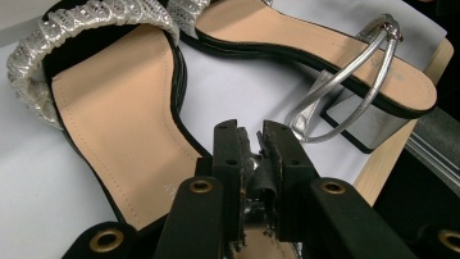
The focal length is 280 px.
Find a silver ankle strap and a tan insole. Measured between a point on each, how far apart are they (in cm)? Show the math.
Silver ankle strap: at (382, 30), depth ≈ 16.8 cm
Tan insole: at (238, 19), depth ≈ 23.8 cm
Difference in the image plane ≈ 9.1 cm
Depth difference = 23.8 - 16.8 = 7.0 cm
Total distance = √(difference in the image plane² + depth difference²) = √(9.1² + 7.0²) = 11.5 cm
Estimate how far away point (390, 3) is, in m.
0.35
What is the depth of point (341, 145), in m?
0.21
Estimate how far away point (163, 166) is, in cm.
15.2
